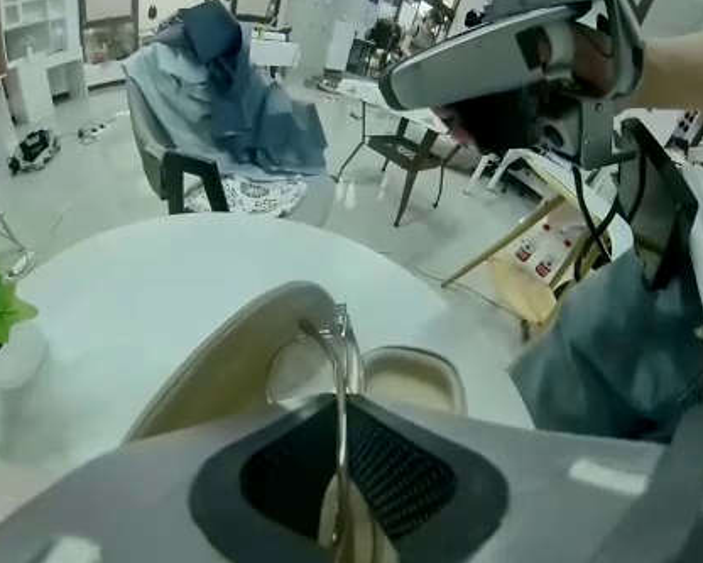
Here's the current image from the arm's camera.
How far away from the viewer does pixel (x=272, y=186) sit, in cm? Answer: 64.4 cm
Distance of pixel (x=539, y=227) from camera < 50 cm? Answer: No
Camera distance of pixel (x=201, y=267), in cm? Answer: 19.5 cm
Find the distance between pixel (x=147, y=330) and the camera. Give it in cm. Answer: 15.0 cm
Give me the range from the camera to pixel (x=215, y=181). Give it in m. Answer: 0.387 m
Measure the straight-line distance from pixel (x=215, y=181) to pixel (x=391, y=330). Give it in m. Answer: 0.384 m
